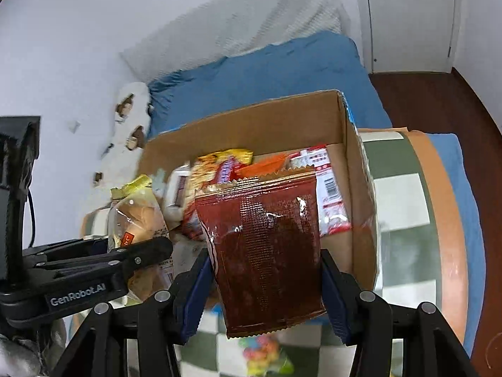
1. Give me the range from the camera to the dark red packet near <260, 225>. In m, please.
0.102 m
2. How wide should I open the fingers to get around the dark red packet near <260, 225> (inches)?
2.1 in
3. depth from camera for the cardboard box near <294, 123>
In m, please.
0.293 m
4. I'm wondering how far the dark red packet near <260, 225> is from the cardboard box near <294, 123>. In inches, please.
9.0 in
